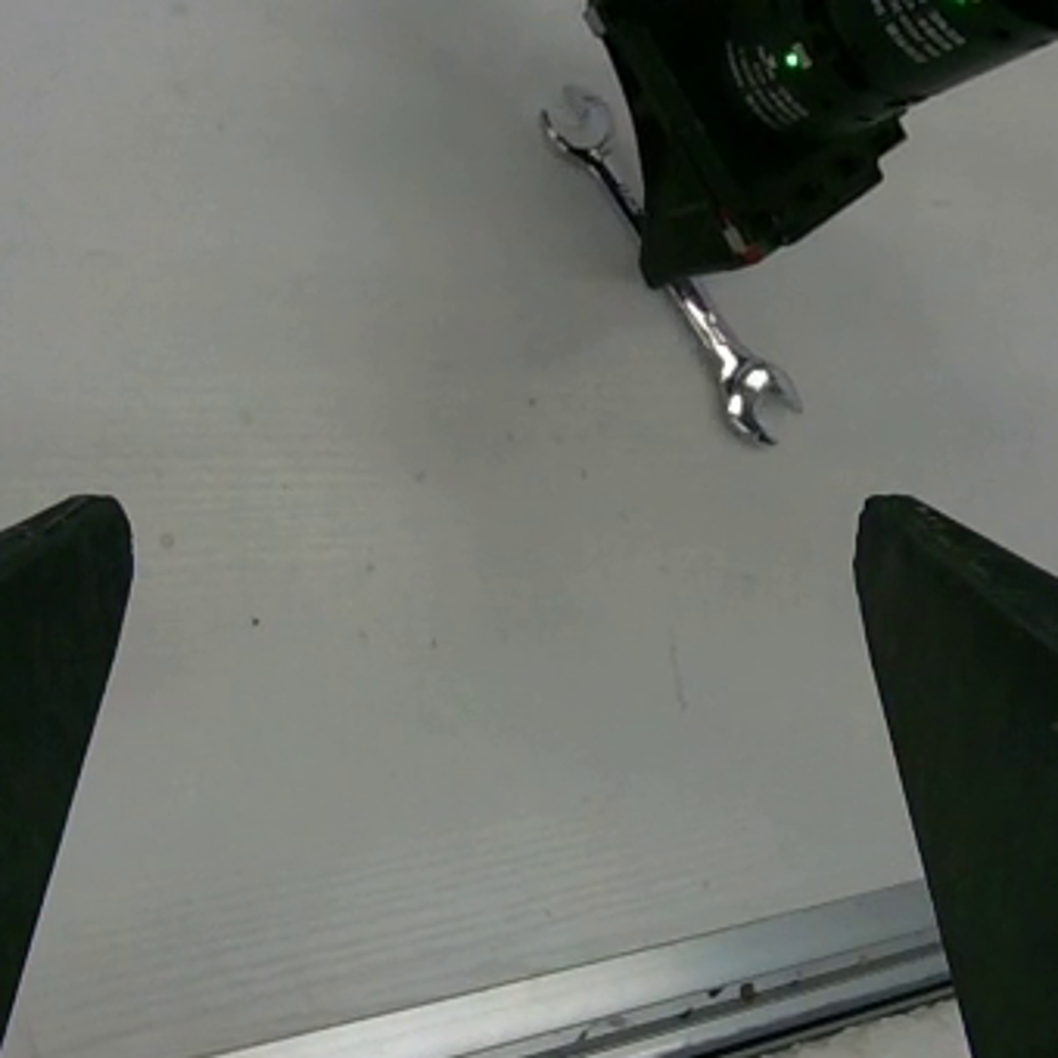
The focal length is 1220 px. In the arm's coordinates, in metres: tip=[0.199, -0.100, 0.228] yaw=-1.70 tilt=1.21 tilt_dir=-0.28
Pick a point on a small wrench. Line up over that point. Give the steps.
Small wrench: pixel (580, 122)
Going straight down, the gripper lands at: (217, 662)
Offset right in the image: about 0.120 m
Offset up in the image: about 0.203 m
Image right, in the arm's axes = (cos(yaw), sin(yaw)) = (cos(-1.70), sin(-1.70)) = (-0.129, -0.992)
Image up, in the arm's axes = (-sin(yaw), cos(yaw)) = (0.992, -0.129)
Move = offset right * image right + offset up * image up = 0.120 * (-0.129, -0.992) + 0.203 * (0.992, -0.129) = (0.186, -0.145) m
Target = tip + move = (0.199, -0.100) + (0.186, -0.145) = (0.385, -0.245) m
Distance to move = sqrt(0.186^2 + (-0.145)^2) = 0.236 m
Lined up to begin with (within 0.02 m)? 0.236 >= 0.02, so no
